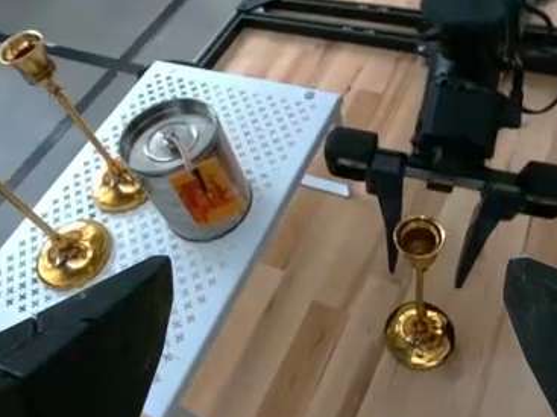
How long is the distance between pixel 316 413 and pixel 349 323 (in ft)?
0.30

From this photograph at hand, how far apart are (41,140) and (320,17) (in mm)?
1739

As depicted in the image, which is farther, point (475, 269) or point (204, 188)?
point (475, 269)

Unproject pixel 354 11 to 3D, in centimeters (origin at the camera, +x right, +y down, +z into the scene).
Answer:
(12.0, -31.1, 76.6)

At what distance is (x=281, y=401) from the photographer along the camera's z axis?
474 mm

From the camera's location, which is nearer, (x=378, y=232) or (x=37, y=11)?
(x=378, y=232)

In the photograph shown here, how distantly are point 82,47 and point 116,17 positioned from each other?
0.26 metres

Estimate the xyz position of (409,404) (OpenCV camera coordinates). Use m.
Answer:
(0.119, 0.179, 0.446)

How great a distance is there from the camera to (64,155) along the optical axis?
6.742 ft

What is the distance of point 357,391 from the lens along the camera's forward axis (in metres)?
0.46

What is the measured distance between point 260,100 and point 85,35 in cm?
243.3

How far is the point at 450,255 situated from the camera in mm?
518

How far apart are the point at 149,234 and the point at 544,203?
1.042 feet

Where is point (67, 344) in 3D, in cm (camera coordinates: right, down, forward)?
(-2.9, 1.9, 6.9)

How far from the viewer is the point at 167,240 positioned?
0.42m

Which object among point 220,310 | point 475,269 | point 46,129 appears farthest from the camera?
point 46,129

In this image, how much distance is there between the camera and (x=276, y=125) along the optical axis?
46.4 centimetres

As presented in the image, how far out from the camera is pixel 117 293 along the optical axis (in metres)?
0.09

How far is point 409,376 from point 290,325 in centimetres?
12.8

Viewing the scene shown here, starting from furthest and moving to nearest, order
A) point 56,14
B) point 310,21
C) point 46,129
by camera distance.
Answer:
point 56,14 → point 46,129 → point 310,21

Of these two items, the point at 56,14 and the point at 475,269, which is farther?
the point at 56,14

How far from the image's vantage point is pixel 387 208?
375 mm

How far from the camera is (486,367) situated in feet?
1.47
